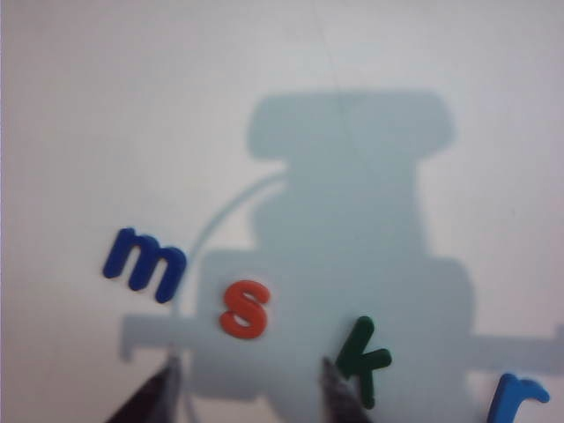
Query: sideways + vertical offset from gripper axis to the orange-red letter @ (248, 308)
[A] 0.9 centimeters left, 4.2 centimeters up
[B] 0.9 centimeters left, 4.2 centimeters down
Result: B
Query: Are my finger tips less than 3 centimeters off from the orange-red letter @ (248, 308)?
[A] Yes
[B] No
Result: B
